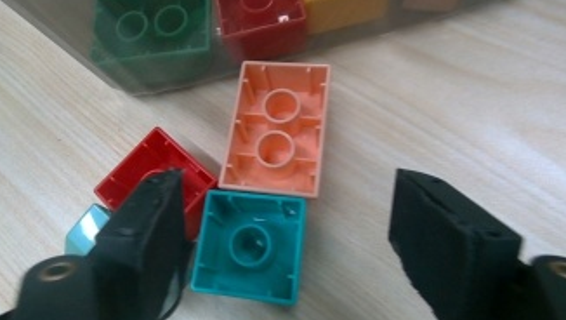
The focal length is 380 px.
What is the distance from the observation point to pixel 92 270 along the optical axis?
0.198 feet

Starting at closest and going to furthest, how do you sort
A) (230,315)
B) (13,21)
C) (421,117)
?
(230,315)
(421,117)
(13,21)

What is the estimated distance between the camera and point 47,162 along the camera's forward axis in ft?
0.517

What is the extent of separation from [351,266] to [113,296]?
88 millimetres

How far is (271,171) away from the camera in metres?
0.124

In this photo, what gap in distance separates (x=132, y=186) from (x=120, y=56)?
0.152 feet

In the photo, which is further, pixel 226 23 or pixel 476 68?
pixel 476 68

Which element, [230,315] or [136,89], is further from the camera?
[136,89]

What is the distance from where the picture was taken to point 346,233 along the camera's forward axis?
0.446ft

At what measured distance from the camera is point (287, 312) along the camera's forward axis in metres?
0.128

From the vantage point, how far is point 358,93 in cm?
15.6

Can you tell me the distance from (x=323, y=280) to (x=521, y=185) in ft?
0.252

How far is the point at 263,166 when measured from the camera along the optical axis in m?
0.123

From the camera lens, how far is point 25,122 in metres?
0.167

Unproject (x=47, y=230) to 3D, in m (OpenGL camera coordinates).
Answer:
(-0.096, -0.029, -0.146)

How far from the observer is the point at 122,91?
0.548 feet

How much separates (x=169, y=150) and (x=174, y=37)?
0.039 metres

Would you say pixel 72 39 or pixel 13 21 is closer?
pixel 72 39

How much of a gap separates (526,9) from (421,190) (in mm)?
123

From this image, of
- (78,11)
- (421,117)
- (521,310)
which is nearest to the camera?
(521,310)

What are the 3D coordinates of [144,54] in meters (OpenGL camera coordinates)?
(-0.049, 0.038, -0.133)

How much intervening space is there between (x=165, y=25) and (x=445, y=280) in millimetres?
109

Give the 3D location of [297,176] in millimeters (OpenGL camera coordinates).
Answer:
(5, -5, -124)
